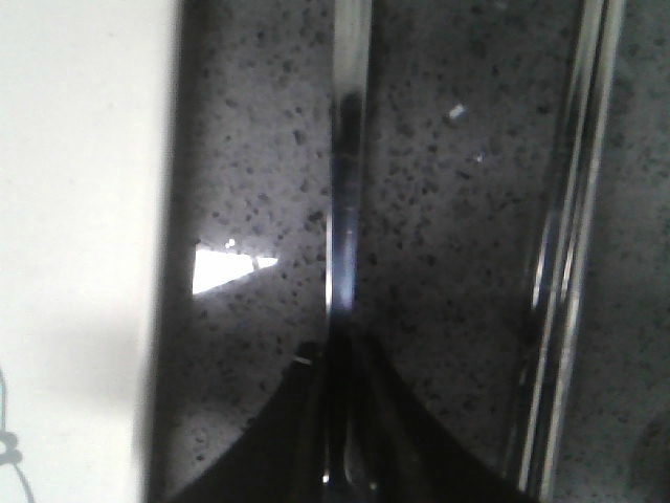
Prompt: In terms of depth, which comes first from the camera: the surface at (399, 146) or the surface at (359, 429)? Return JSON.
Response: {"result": "surface at (359, 429)"}

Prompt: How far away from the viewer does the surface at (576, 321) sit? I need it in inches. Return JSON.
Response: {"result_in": 5.0}

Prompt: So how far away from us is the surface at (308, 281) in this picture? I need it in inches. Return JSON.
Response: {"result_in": 4.9}

